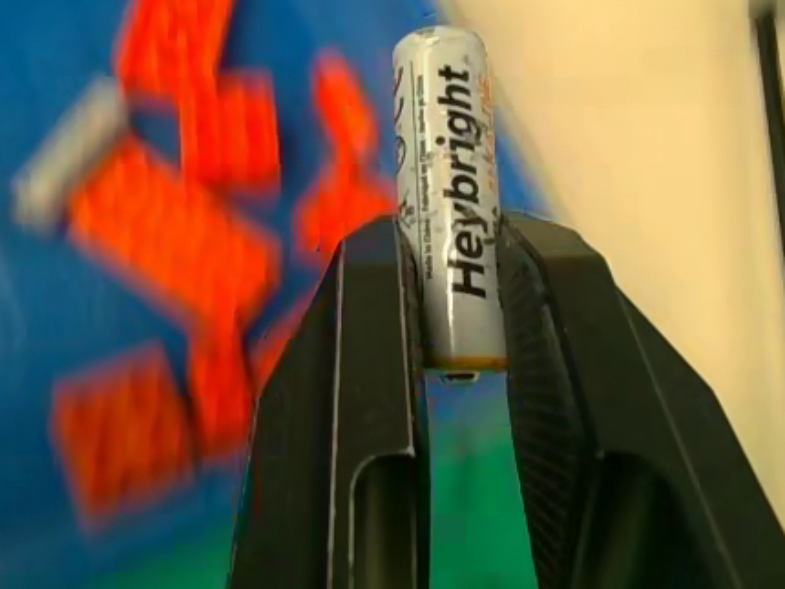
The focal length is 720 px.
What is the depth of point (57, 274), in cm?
21.4
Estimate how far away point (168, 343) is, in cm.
20.9
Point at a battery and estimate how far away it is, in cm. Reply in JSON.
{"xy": [444, 110], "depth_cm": 10.6}
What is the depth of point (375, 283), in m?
0.077
